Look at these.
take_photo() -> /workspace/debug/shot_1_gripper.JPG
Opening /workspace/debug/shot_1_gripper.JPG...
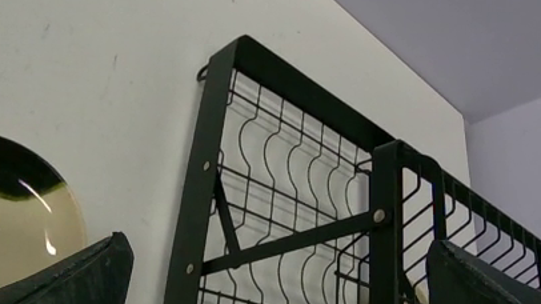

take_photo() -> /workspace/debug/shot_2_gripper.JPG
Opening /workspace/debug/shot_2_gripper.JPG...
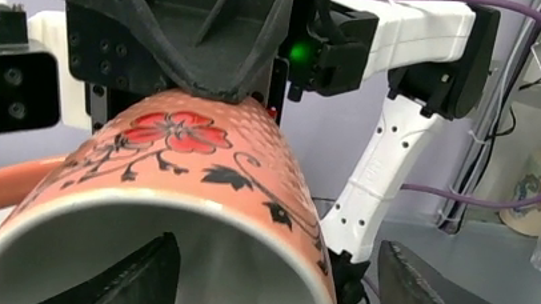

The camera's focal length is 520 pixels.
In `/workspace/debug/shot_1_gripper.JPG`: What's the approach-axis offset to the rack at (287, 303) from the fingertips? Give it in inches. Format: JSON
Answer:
{"answer_in": 7.0}
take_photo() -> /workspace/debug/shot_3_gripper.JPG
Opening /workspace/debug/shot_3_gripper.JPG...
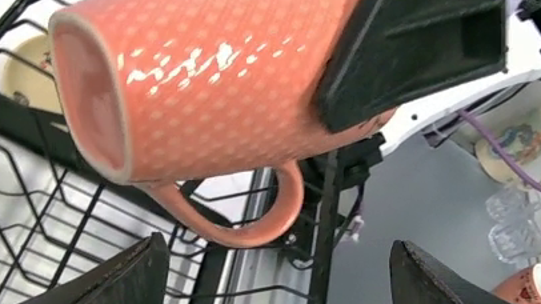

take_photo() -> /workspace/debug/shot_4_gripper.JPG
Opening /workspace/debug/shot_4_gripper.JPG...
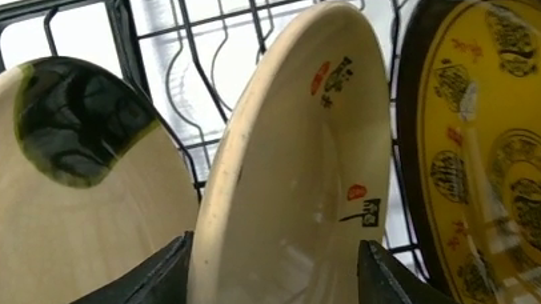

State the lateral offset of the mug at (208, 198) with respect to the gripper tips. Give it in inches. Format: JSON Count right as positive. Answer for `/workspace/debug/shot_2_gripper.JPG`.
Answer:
{"right_in": -0.4}
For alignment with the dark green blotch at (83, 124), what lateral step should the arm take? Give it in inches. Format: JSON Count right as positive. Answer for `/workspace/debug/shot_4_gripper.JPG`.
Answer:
{"right_in": -2.6}
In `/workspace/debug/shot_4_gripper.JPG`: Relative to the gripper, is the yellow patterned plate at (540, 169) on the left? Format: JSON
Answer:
{"answer": false}
